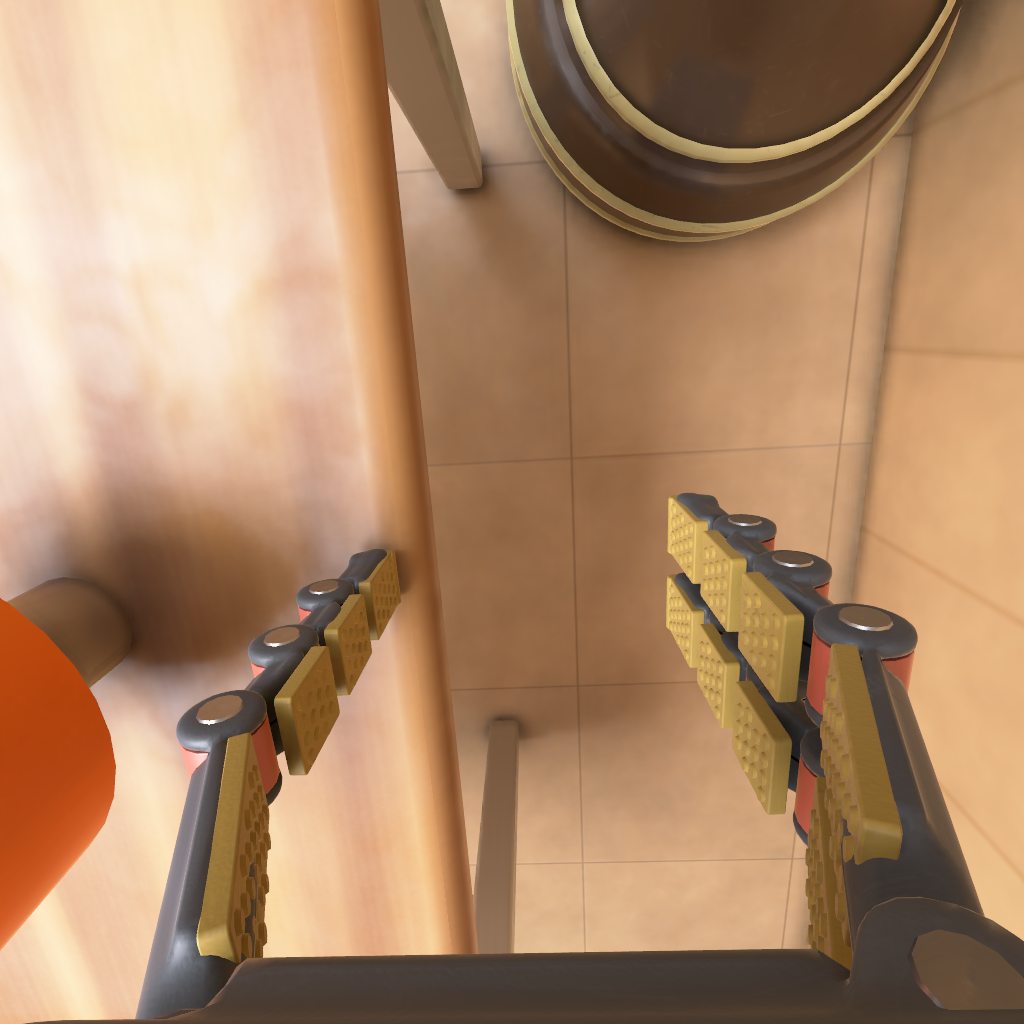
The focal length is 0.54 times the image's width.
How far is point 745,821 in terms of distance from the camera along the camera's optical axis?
121.0cm

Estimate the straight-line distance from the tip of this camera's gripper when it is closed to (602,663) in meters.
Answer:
0.990

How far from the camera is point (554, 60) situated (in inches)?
25.91

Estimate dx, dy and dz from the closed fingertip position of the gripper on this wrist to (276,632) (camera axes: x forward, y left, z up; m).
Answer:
(-0.037, 0.059, -0.004)

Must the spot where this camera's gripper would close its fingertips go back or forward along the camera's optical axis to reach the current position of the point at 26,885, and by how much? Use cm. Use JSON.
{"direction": "back", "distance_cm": 4.8}

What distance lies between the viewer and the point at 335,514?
18.0 cm

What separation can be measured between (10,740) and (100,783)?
2.9 centimetres

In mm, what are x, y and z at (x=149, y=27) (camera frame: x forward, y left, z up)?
(142, 90, 120)

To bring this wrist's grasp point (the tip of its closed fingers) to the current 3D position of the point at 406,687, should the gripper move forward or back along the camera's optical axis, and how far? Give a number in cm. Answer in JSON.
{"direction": "forward", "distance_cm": 3.2}

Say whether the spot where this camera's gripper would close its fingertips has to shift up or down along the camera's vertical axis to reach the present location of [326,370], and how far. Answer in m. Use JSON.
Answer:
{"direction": "up", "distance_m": 0.064}

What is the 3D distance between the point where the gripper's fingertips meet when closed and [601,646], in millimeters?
970

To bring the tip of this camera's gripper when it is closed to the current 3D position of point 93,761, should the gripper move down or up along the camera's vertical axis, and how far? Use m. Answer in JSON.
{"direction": "down", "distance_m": 0.036}

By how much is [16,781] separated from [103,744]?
2.3cm

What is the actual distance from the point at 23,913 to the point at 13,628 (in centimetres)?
6.1

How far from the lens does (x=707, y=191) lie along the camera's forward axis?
2.288 feet

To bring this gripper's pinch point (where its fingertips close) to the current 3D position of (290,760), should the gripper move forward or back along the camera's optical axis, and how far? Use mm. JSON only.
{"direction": "back", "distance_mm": 55}

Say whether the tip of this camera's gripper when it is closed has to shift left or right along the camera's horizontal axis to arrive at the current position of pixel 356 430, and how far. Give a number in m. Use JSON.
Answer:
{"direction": "left", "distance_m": 0.052}

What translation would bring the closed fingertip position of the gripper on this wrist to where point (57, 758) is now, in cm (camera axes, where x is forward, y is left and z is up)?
(-4.2, 10.5, -3.1)

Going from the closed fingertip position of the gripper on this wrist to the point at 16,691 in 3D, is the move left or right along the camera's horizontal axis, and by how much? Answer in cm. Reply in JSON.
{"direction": "left", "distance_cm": 11.0}

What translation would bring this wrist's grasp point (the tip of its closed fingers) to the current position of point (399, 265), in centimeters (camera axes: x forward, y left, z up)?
(0.2, 3.9, 9.5)
